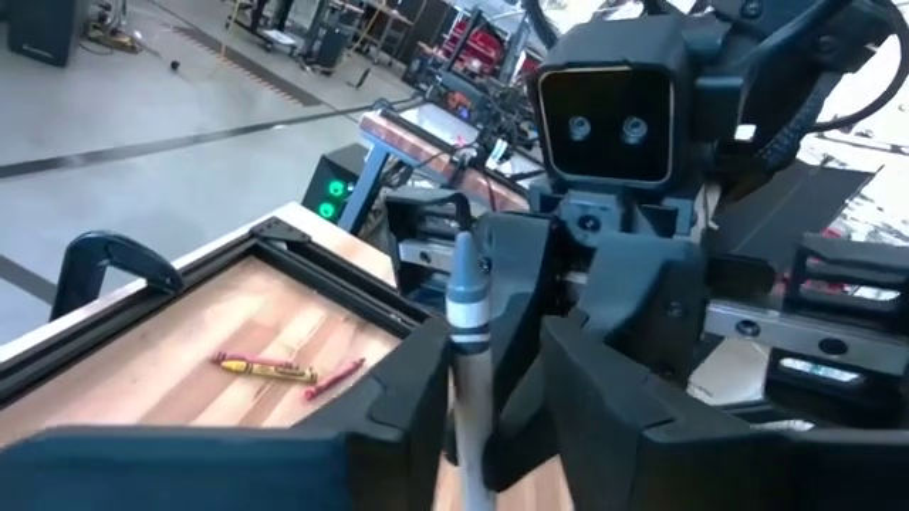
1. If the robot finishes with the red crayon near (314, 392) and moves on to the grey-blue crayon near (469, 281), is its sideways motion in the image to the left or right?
right
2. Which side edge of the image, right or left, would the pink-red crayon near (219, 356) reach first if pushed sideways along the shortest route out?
left
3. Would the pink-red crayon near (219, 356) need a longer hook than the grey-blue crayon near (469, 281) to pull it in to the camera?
yes
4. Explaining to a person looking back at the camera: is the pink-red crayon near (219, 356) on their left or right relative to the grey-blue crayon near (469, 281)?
right
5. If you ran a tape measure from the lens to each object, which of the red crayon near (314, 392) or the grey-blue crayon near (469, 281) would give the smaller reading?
the grey-blue crayon
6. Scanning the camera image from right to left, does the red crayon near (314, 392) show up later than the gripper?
yes
